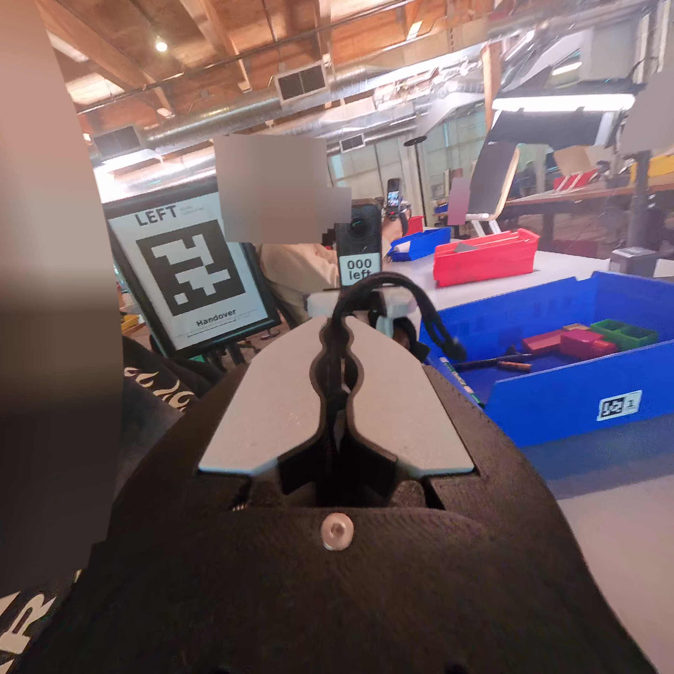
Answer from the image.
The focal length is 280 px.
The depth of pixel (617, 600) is 19 cm.
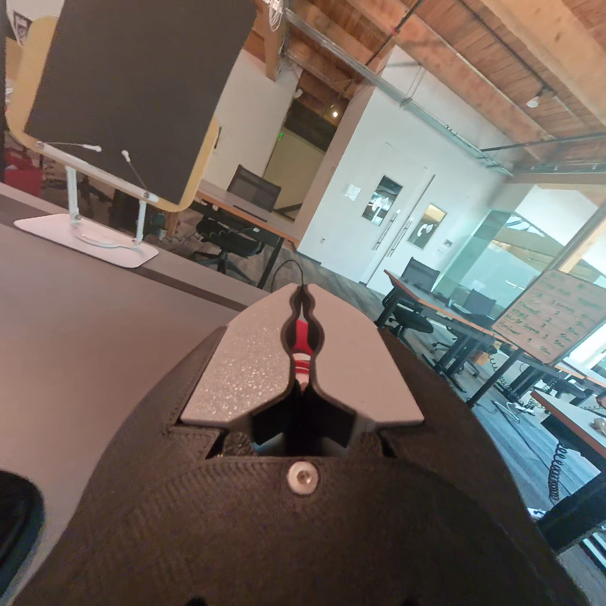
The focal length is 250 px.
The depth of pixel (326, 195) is 461 cm.
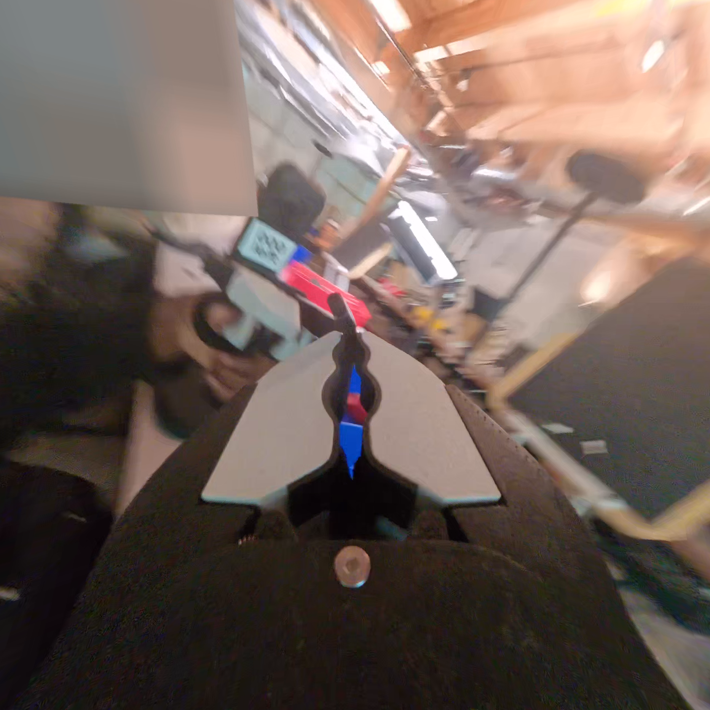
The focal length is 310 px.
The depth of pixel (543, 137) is 347 cm.
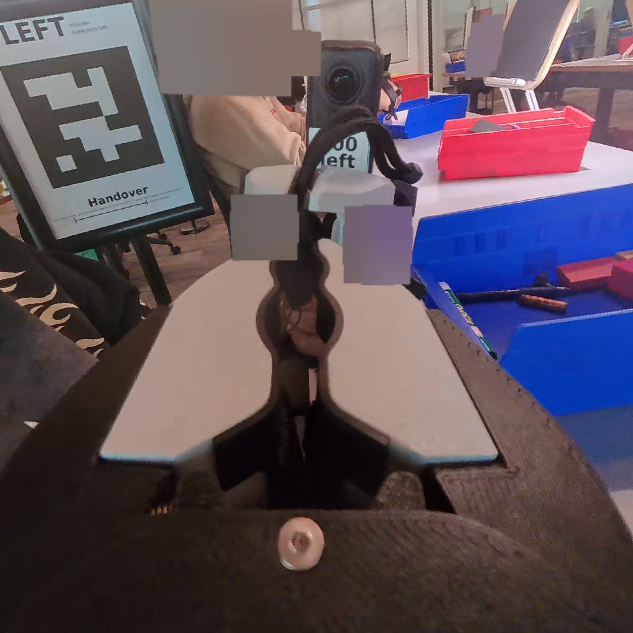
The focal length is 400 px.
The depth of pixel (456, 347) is 9 cm.
